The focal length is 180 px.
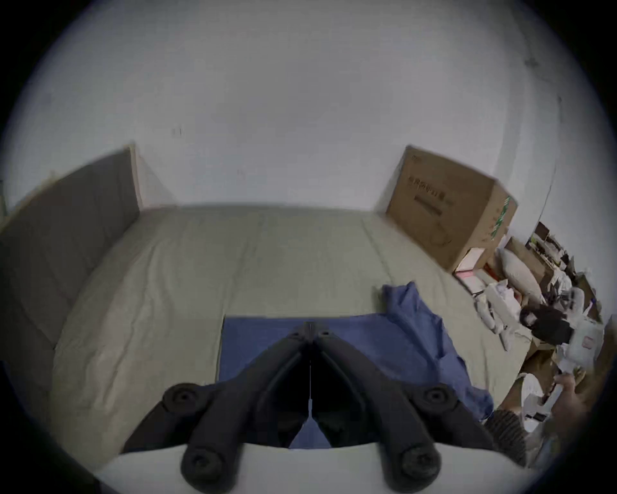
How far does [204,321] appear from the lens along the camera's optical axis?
34.9 cm

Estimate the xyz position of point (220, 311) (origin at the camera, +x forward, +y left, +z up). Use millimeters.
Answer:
(382, 207, -150)

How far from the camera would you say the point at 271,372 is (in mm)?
63

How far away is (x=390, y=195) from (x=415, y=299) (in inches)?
32.00

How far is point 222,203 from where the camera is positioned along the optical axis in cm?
85.8

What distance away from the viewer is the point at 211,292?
422 millimetres

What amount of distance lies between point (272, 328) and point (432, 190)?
95.5 cm

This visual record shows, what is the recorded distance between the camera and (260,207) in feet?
2.909

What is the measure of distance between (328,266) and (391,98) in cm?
96.5

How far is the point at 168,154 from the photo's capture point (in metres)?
0.626

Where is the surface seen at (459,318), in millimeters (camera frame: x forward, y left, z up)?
(468, -529, -250)

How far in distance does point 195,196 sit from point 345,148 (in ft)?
2.663

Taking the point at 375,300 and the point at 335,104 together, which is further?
the point at 335,104

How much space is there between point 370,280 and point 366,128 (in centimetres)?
78.0

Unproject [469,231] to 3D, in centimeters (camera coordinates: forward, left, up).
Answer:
(59.2, -69.7, 7.0)

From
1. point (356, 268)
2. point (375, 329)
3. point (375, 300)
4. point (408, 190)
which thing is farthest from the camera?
point (408, 190)

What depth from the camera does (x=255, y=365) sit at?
0.066 meters

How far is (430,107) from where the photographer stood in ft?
2.468

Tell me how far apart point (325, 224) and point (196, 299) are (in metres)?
0.625

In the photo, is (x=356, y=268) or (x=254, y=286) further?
(x=356, y=268)

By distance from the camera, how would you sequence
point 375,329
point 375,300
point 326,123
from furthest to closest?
point 326,123 > point 375,300 > point 375,329

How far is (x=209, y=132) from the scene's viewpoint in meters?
0.639

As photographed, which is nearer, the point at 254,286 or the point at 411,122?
the point at 254,286
